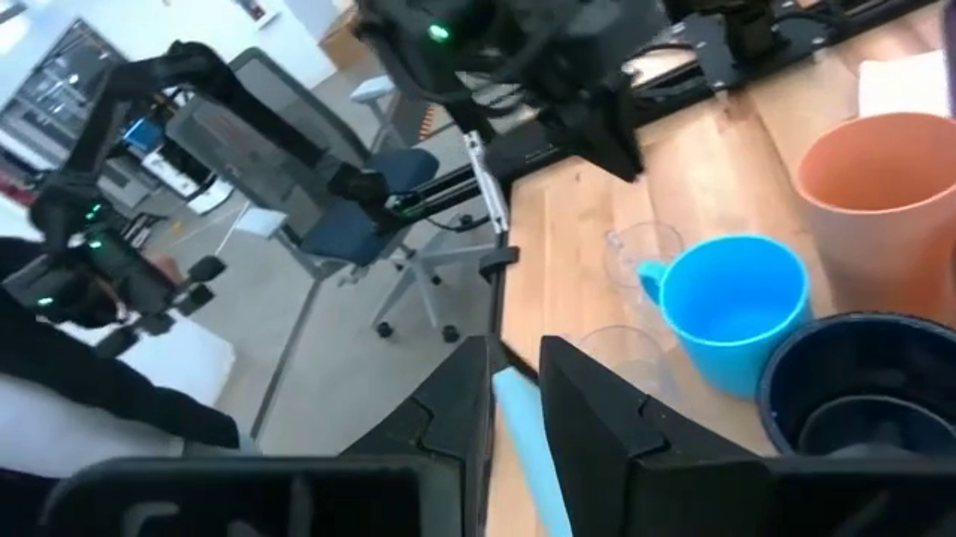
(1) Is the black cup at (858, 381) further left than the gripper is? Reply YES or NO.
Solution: NO
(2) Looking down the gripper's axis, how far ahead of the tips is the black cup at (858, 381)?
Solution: approx. 5.7 inches
